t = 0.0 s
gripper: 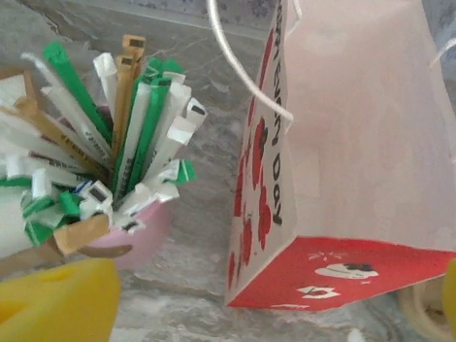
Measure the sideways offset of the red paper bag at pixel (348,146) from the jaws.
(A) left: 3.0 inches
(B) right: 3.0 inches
B
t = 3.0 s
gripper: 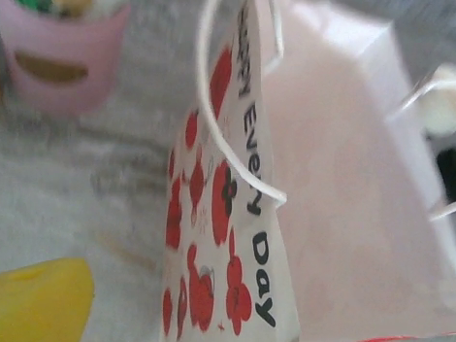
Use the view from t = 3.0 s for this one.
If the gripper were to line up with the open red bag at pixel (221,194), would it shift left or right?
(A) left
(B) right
A
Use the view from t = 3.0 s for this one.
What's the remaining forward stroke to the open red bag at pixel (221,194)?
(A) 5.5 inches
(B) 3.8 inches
A
